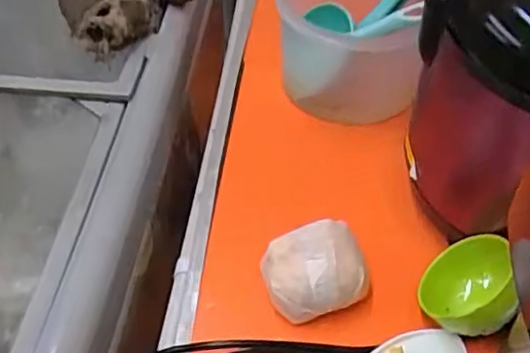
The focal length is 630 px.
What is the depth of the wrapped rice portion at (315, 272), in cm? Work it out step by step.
Edge pixels: (265, 287), (362, 252)
Real size: about 8.8 cm
Apparent size = sqrt((362 - 265)^2 + (287 - 252)^2) = 103 px
Distance = focal length * real size / apparent size = 630 * 8.8 / 103 = 53.8 cm
